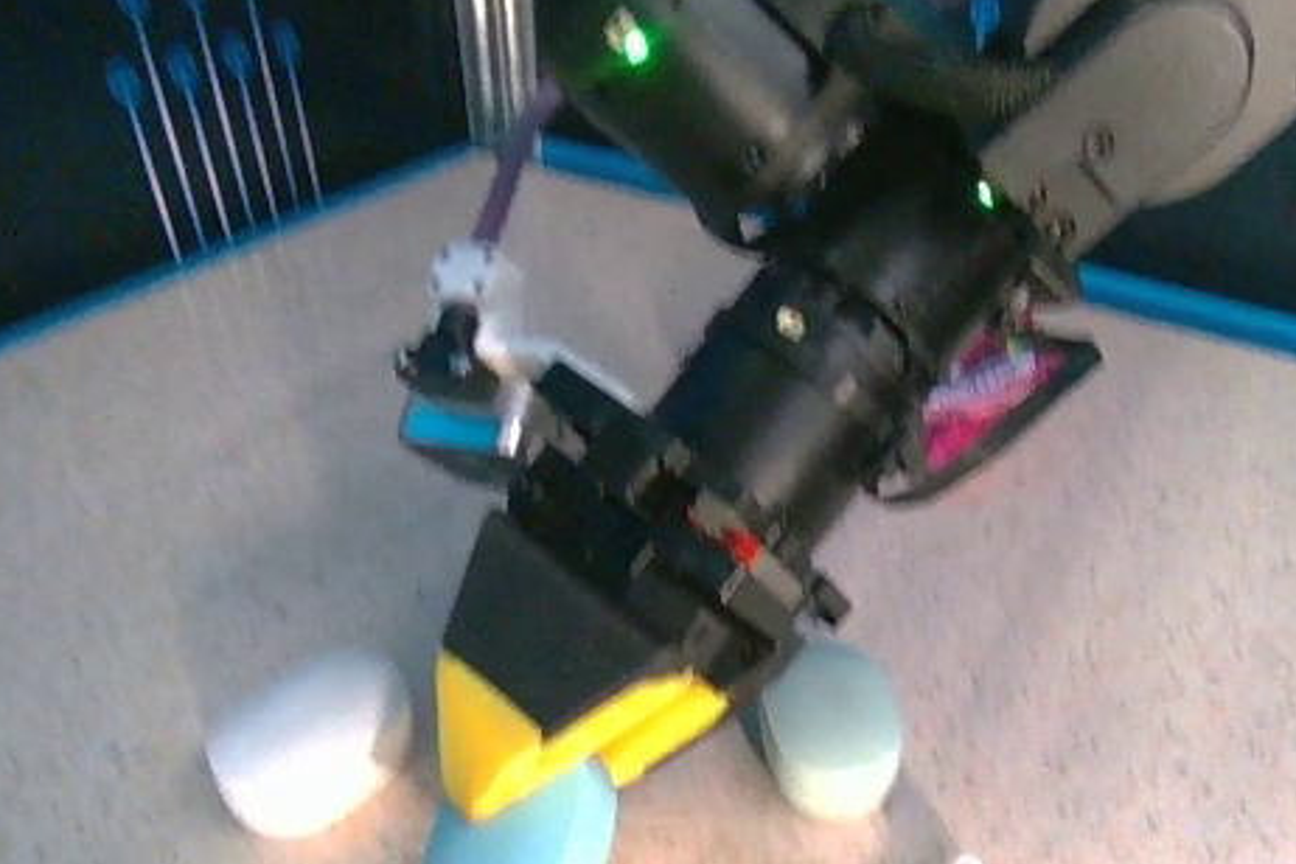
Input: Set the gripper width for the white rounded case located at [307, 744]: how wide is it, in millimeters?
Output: Roughly 58 mm.
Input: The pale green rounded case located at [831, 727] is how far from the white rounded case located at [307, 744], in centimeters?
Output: Roughly 14.9 cm.
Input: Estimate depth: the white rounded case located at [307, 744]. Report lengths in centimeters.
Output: Roughly 30.4 cm.
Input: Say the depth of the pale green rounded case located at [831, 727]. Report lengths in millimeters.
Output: Roughly 325 mm.
